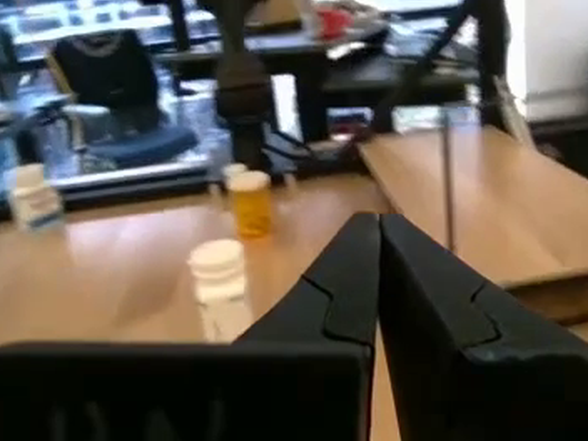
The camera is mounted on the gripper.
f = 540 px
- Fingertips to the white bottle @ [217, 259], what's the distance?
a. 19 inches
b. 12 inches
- b
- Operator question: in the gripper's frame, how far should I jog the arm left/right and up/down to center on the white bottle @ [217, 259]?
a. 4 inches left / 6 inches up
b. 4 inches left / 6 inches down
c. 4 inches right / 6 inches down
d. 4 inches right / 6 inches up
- b
